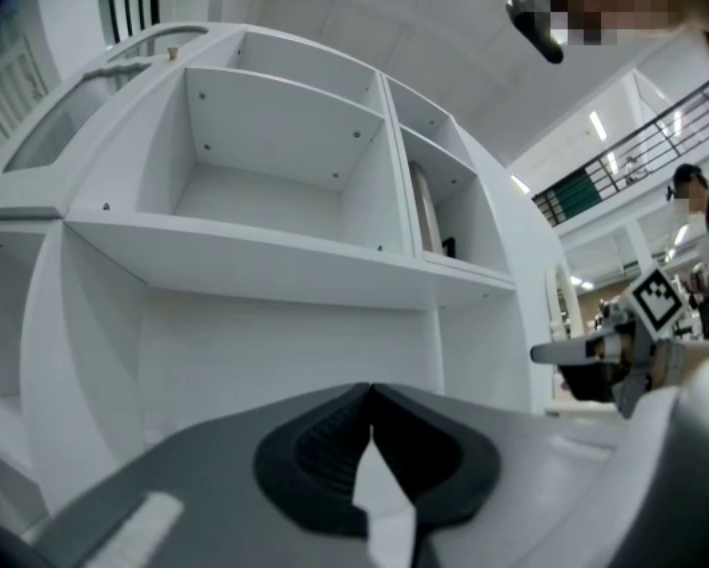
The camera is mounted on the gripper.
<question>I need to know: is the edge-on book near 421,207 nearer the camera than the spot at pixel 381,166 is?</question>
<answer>no</answer>
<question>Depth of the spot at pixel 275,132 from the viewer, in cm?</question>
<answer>36.1 centimeters, roughly.</answer>
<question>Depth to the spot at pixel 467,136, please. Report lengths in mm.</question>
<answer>1234 millimeters or so.</answer>
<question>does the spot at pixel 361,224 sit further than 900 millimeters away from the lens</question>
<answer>no</answer>
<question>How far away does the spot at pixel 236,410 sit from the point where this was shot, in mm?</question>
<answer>Close to 315 millimeters.</answer>
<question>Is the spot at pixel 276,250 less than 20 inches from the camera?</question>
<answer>yes</answer>
